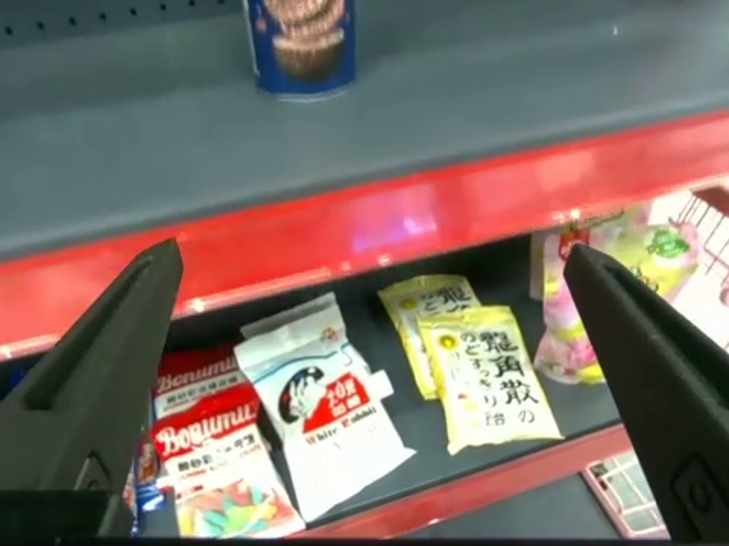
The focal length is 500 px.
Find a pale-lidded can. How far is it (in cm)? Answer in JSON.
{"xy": [301, 29], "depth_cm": 27.3}
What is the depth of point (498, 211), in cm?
25.2
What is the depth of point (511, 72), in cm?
31.4
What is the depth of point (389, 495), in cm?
54.9
